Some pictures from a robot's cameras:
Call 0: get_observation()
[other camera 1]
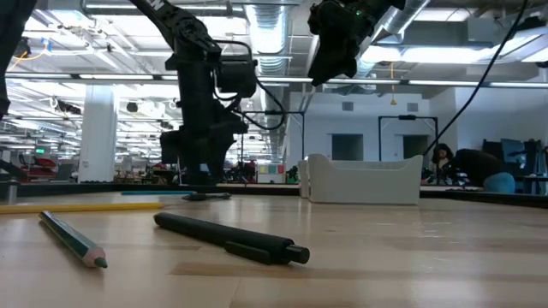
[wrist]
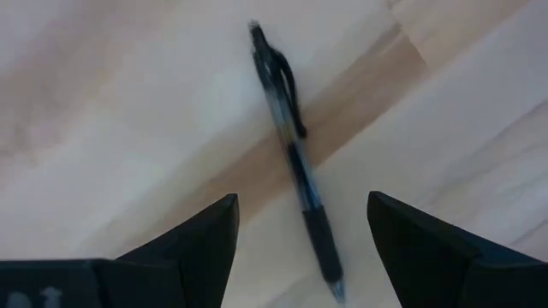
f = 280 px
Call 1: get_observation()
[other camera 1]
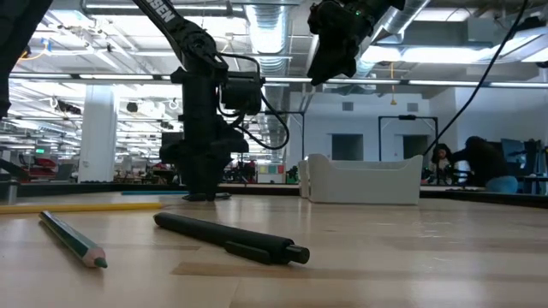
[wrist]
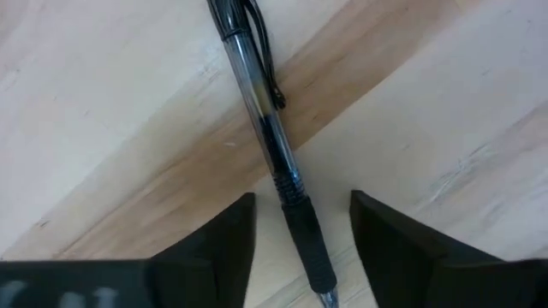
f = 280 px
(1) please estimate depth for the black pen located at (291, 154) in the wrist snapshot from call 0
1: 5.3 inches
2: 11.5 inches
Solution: 1
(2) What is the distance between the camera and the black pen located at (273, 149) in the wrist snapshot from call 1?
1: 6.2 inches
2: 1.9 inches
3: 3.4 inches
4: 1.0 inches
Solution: 3
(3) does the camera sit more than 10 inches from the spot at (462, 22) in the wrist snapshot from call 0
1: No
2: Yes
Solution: 1
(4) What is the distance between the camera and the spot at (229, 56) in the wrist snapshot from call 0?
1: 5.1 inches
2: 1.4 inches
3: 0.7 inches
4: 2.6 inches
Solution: 1
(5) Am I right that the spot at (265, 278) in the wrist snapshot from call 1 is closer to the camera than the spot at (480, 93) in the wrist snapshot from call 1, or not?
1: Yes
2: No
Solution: 2
